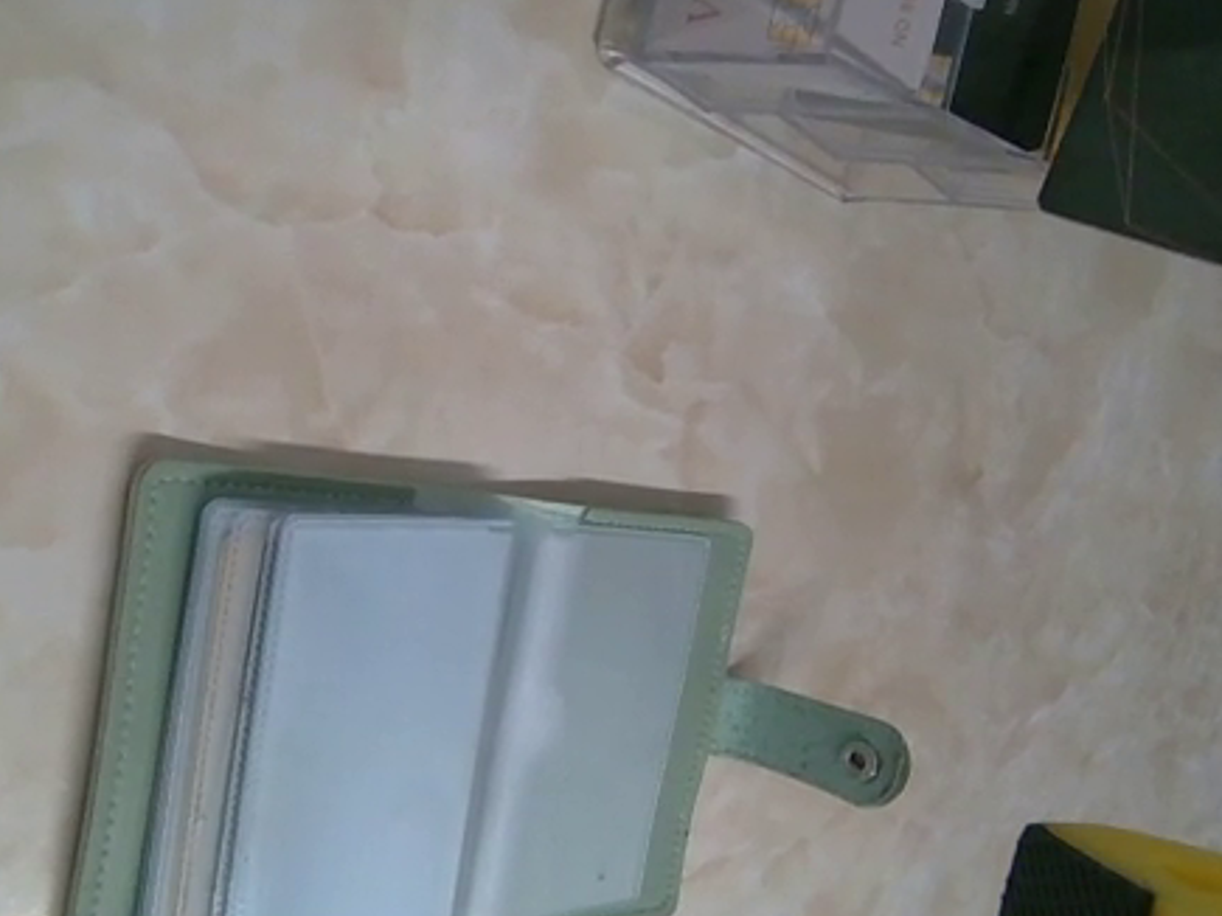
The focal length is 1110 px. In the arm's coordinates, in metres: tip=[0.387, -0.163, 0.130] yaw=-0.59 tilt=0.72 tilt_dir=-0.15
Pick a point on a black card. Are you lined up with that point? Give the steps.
Black card: pixel (1206, 37)
Going straight down, the gripper lands at: (39, 581)
Error right in the image ≈ 0.191 m
Error up in the image ≈ 0.094 m
Image right, in the arm's axes = (cos(yaw), sin(yaw)) = (cos(-0.59), sin(-0.59)) = (0.831, -0.556)
Image up, in the arm's axes = (-sin(yaw), cos(yaw)) = (0.556, 0.831)
Move = error right * image right + error up * image up = 0.191 * (0.831, -0.556) + 0.094 * (0.556, 0.831) = (0.211, -0.028) m
Goal = tip + move = (0.387, -0.163) + (0.211, -0.028) = (0.598, -0.191) m
Length of the move = sqrt(0.211^2 + (-0.028)^2) = 0.213 m
Lined up (within 0.02 m)? 0.213 >= 0.02, so no
